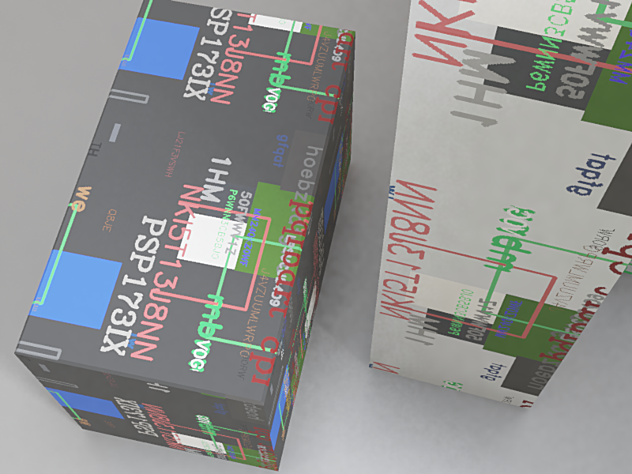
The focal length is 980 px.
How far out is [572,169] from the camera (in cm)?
18.4

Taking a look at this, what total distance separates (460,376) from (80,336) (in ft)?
0.398

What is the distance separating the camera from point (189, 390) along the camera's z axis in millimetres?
242

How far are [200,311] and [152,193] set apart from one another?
1.46 inches

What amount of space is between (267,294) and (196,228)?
0.089 ft

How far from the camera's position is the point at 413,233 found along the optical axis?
22.6cm

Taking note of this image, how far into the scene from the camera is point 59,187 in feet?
1.162

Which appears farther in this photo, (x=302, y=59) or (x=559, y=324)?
(x=302, y=59)

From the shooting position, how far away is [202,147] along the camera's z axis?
0.271m

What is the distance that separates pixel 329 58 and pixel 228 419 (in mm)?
106

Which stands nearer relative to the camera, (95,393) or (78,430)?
(95,393)

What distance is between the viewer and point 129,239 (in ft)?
0.850

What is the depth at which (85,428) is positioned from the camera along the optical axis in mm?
313

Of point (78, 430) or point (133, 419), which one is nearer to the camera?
point (133, 419)

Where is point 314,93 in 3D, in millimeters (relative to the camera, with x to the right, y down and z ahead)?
(-1, -41, 278)

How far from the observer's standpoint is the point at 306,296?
29.2cm

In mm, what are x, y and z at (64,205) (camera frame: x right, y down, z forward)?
(-90, -12, 351)
